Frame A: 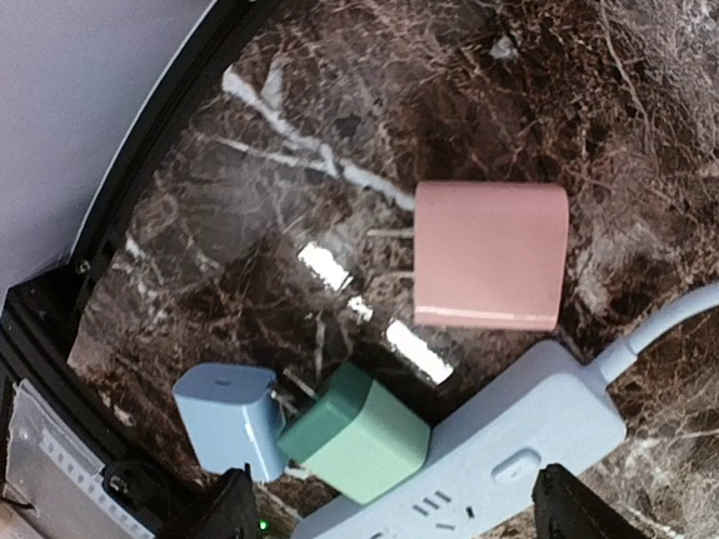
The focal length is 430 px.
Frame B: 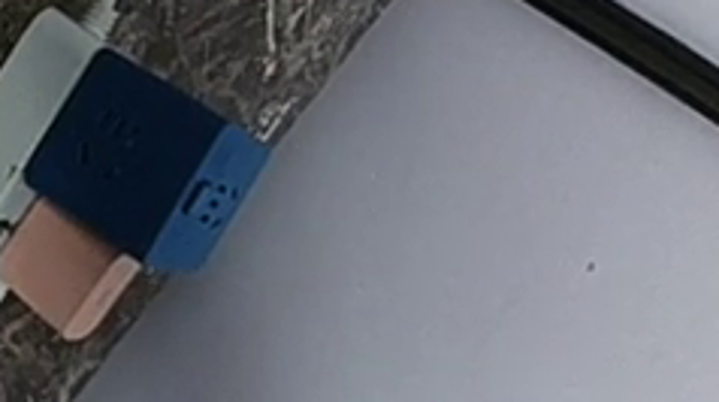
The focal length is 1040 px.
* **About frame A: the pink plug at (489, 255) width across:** 4.2 cm
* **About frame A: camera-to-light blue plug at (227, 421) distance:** 14.9 cm
